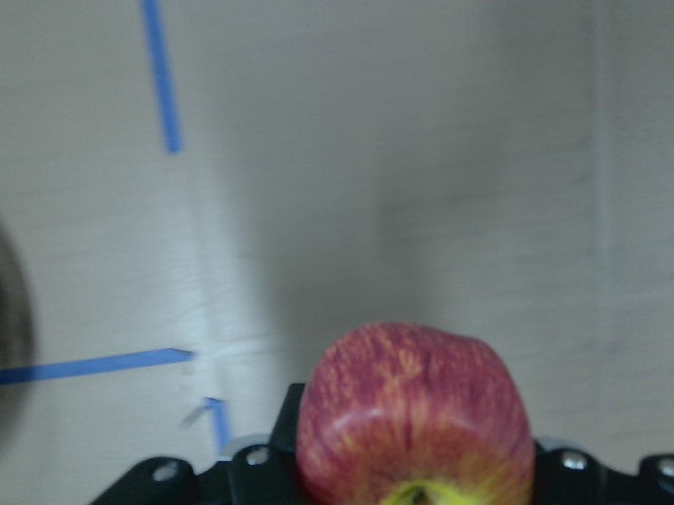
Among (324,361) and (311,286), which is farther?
(311,286)

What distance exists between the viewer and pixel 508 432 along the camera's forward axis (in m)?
0.10

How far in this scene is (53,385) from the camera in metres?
0.27

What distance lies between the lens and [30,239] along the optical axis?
0.817ft

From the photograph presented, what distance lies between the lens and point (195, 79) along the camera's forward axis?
23.2 cm

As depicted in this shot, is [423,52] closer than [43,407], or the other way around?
[423,52]

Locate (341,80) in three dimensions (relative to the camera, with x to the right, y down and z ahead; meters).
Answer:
(-0.002, -0.081, 0.231)

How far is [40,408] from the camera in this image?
10.53 inches

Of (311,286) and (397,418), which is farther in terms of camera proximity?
(311,286)

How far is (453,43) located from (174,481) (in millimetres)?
210

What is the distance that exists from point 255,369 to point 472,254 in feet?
0.42

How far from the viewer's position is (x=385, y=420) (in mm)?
103

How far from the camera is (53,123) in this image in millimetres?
237

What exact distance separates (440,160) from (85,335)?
0.20m

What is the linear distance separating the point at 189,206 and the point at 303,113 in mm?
73

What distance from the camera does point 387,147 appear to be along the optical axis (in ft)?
0.78

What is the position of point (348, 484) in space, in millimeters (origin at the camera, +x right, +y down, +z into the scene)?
(0, 49, 103)

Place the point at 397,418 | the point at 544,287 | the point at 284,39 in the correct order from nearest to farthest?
the point at 397,418, the point at 284,39, the point at 544,287

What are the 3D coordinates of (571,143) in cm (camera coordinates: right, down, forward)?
(10.9, -5.3, 23.7)

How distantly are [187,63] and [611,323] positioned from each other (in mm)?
248

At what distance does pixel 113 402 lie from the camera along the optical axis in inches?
10.48

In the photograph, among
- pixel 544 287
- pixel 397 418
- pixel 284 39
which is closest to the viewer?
pixel 397 418

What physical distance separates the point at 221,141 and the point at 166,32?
0.179 feet
